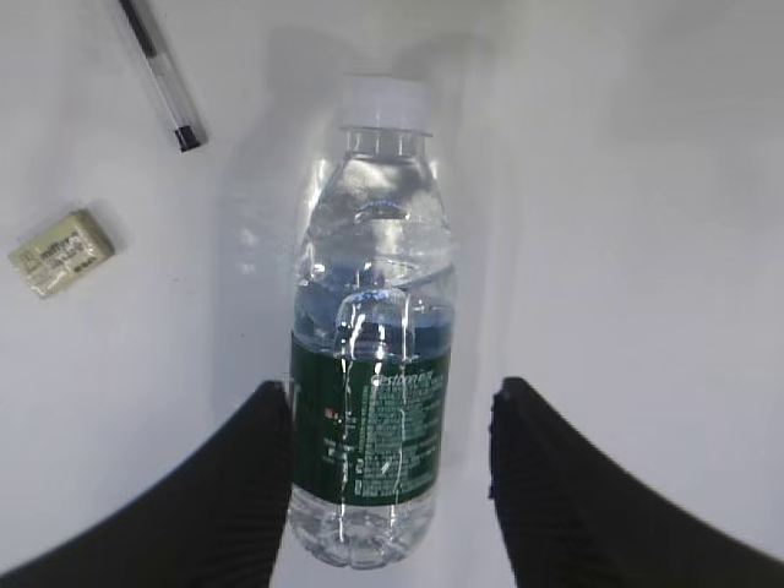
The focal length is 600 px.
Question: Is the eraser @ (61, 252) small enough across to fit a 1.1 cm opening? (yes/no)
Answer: No

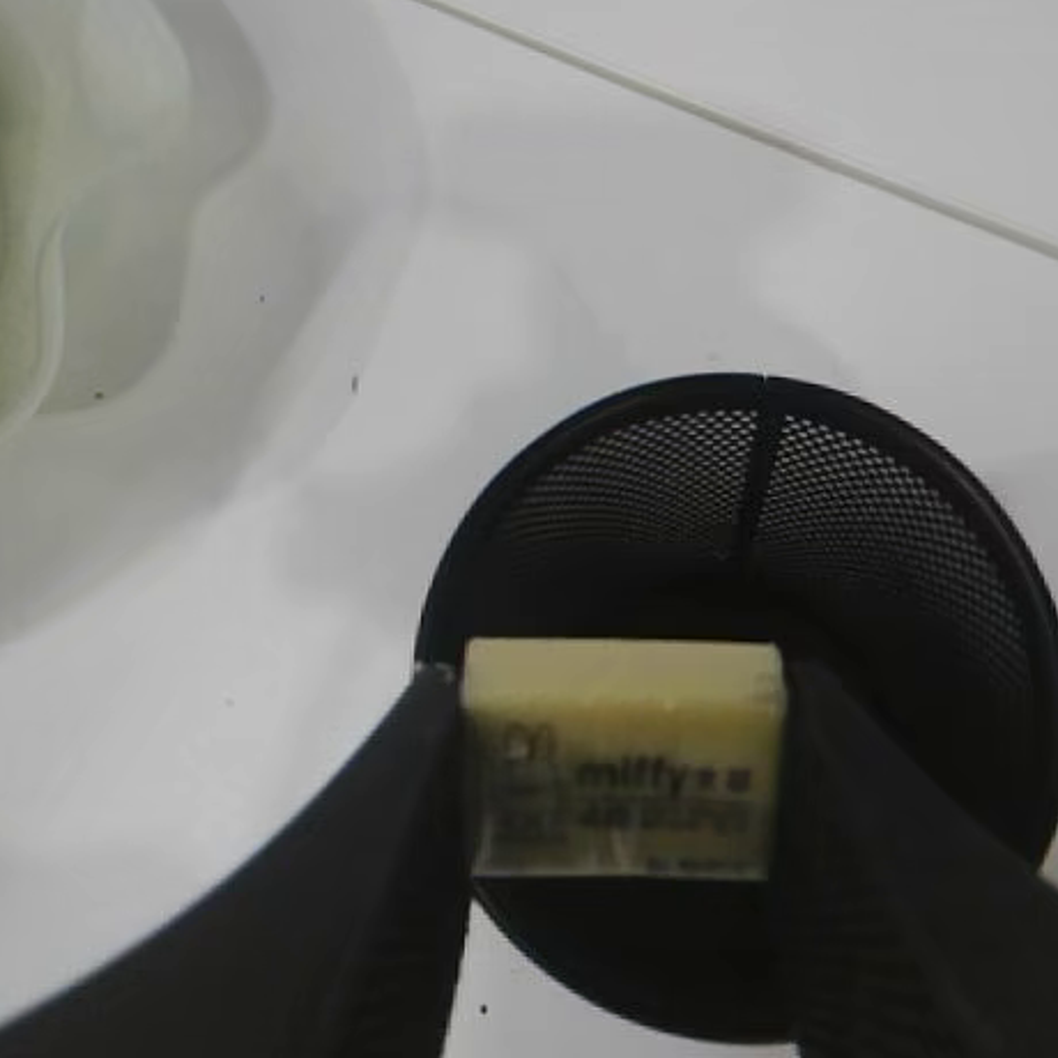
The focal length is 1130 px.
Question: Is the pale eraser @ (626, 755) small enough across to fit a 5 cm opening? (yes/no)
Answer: Yes

